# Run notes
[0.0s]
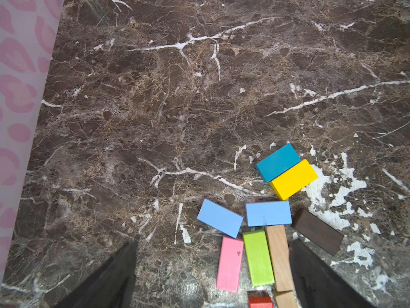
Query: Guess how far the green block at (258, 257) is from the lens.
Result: 227 millimetres
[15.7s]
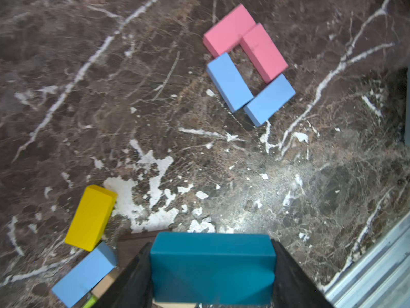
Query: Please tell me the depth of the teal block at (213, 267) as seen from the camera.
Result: 80 millimetres
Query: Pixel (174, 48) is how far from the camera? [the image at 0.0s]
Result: 325 millimetres
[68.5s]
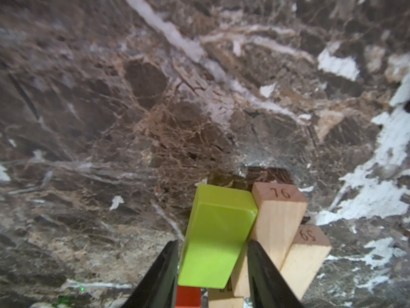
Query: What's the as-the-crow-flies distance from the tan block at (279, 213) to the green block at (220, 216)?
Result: 30 millimetres
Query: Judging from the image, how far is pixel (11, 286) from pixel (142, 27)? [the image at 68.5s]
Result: 175 millimetres
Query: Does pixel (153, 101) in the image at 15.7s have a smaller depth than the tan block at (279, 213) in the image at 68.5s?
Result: No
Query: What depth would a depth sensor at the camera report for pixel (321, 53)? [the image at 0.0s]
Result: 290 millimetres
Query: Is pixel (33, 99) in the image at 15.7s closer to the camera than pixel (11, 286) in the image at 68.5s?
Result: No
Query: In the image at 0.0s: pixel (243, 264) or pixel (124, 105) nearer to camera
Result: Pixel (243, 264)
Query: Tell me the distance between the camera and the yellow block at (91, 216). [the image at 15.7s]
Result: 195 millimetres
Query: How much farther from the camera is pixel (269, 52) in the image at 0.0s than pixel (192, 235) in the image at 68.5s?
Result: 217 millimetres
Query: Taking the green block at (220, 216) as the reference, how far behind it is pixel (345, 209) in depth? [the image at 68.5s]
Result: 25 millimetres
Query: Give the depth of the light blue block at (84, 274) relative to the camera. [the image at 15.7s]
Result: 194 millimetres
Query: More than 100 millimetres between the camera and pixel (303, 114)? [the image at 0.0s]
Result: Yes
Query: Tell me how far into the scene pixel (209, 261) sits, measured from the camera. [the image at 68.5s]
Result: 94 millimetres
